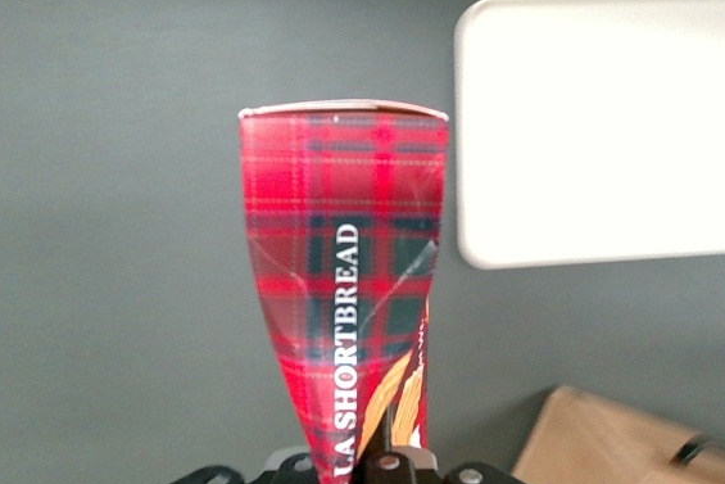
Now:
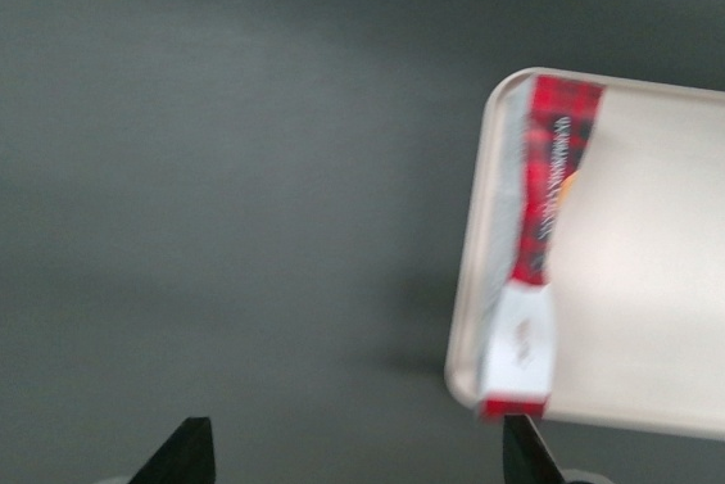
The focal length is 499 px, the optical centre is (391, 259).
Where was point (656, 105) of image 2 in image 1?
[584, 10]
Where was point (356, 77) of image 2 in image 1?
[353, 26]
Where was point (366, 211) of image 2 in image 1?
hidden
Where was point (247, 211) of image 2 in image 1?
hidden
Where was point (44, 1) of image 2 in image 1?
[93, 5]
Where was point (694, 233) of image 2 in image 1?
[627, 104]
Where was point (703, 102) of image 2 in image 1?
[618, 1]
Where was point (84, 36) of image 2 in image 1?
[130, 28]
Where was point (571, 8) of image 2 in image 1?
out of view
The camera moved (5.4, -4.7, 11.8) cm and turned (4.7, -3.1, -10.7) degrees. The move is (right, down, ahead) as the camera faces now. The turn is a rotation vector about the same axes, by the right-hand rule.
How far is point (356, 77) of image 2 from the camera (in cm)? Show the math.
Match in image 1: (353, 26)
Lens distortion: small
Corrected for the turn = (353, 26) rotated by (-4.7, 3.1, 10.7) degrees = (419, 74)
Parallax in x = 419 - 356 = 63 px
Pixels from centre = 419 - 391 = 28 px
Depth = (focal length * move right - pixels from centre * move ahead) / parallax = (499 * 5.4 - 28 * 11.8) / 63 = (2694.6 - 330.4) / 63 = 2364.2 / 63 = 37.5 cm
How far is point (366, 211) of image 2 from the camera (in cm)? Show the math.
Match in image 1: hidden, so can't triangulate
Depth by eye ≈ 39.0 cm
